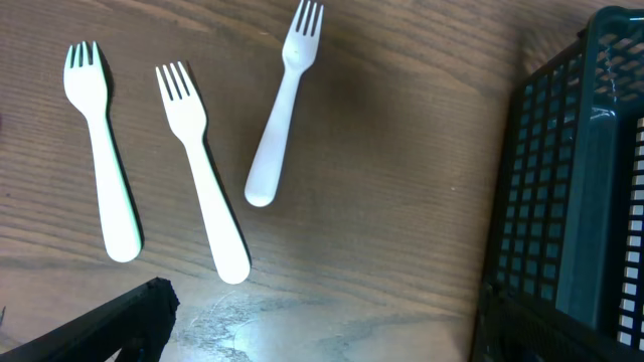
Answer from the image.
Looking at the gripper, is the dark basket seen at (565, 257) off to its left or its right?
Going by the photo, right.
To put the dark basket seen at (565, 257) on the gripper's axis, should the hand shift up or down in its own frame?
You'd move down.
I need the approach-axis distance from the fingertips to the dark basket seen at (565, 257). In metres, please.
Roughly 0.072 m ahead of the tips.
